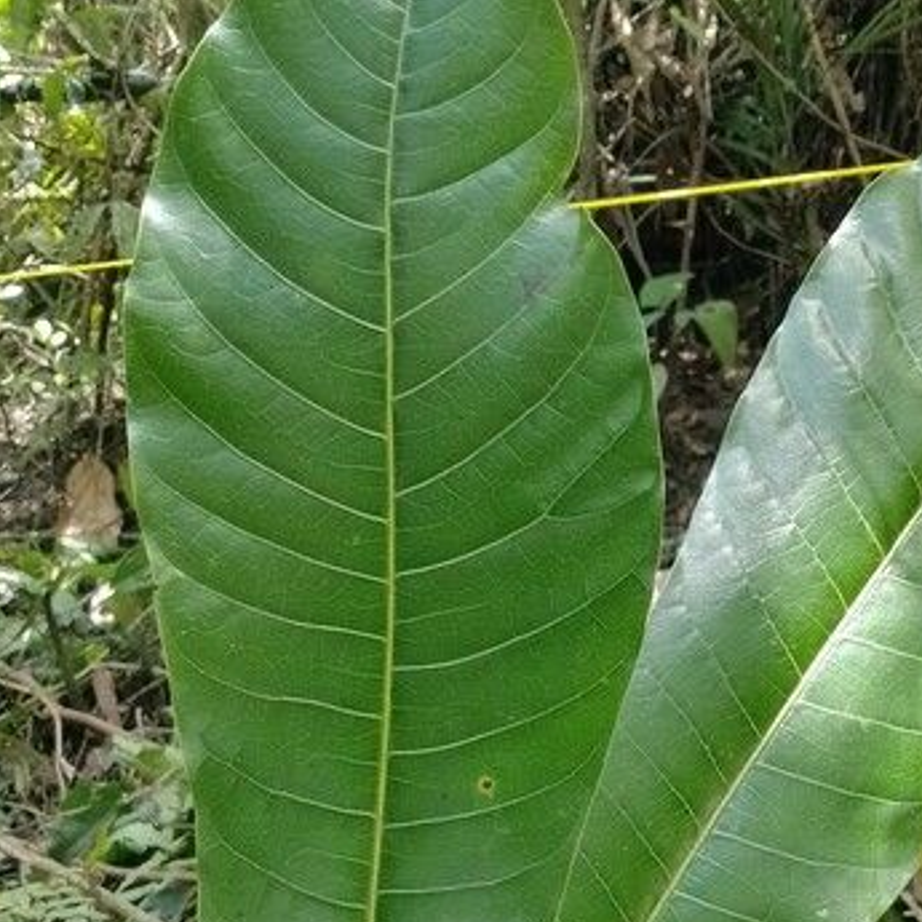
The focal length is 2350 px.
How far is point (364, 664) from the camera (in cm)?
102.1
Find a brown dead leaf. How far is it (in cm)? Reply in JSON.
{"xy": [89, 509], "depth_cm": 281.4}
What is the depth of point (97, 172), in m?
2.959
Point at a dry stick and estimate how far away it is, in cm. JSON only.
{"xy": [54, 869], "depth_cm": 208.1}
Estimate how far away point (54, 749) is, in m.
2.436
